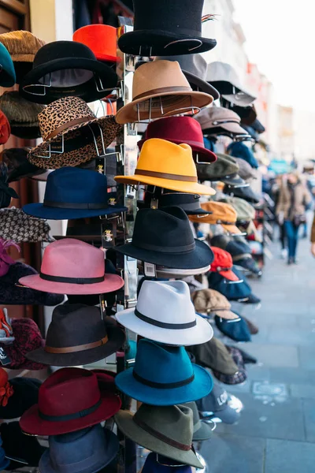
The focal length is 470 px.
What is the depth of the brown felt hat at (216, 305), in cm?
346.5
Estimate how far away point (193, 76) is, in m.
2.836
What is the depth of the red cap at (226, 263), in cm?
378.5
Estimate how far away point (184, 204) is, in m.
2.627
